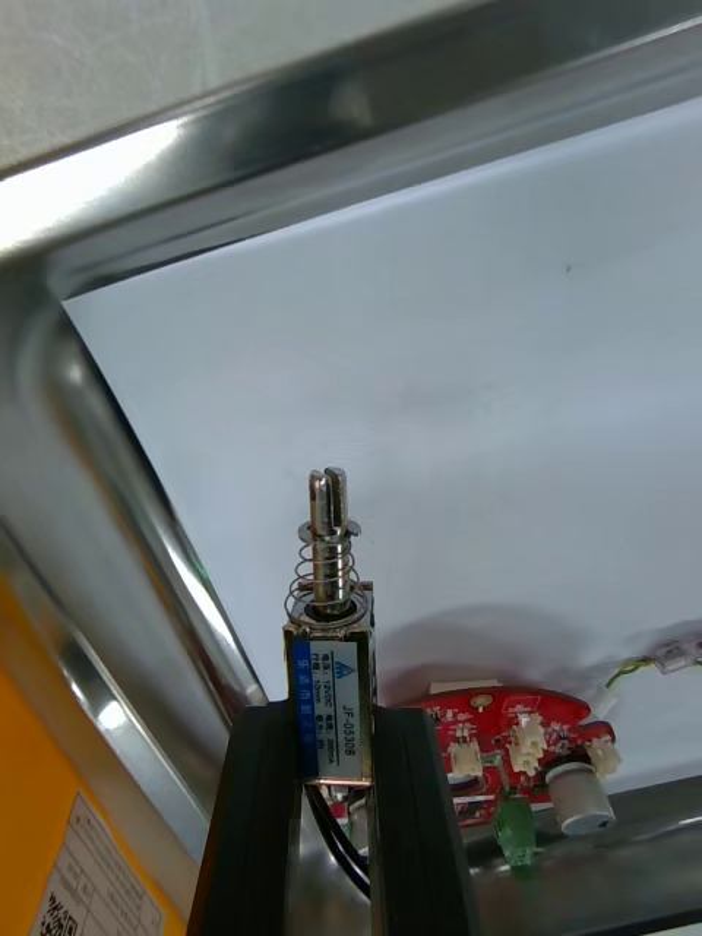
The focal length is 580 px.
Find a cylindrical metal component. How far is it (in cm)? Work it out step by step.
Location: (576, 794)
Opposite edges: (554, 806), (603, 788)
Apparent size = sqrt((603 - 554)^2 + (806 - 788)^2) = 52 px
True size ≈ 1.6 cm
Distance = focal length * true size / apparent size = 580 * 1.6 / 52 = 17.8 cm
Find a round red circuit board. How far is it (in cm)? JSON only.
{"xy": [489, 717], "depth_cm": 15.8}
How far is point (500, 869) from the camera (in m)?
0.200
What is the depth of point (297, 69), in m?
0.079
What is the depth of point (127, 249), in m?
0.105
